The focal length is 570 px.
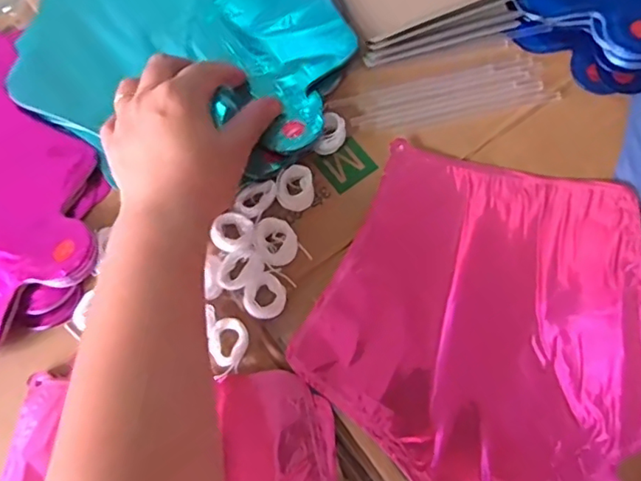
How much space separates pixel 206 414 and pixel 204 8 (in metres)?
0.31

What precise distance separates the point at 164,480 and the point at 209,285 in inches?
5.93

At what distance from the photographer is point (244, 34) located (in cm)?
43.8

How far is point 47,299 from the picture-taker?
388 mm

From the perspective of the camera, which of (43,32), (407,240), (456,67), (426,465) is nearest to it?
(426,465)

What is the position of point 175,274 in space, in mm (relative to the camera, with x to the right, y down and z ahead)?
(-74, 18, 304)

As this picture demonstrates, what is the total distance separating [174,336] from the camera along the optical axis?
0.933 feet

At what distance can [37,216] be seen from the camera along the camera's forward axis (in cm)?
40.2

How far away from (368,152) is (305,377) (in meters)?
0.16

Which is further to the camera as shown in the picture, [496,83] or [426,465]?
[496,83]

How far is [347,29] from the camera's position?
0.42 m

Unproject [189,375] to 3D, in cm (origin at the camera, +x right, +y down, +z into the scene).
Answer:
(-6.3, 6.5, 28.0)

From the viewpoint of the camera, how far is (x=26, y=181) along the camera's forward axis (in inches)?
16.28

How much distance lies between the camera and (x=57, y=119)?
0.43 m

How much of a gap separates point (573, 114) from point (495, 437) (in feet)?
0.75

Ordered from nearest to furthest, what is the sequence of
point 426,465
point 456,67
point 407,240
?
1. point 426,465
2. point 407,240
3. point 456,67

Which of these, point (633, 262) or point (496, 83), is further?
point (496, 83)

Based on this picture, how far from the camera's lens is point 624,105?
0.39 meters

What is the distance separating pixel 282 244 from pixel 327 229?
3.2 centimetres

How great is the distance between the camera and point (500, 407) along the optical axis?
342 millimetres

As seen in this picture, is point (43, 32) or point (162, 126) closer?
point (162, 126)

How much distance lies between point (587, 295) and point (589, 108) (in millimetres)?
135

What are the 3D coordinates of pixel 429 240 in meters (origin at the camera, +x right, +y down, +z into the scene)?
(0.072, 0.000, 0.369)
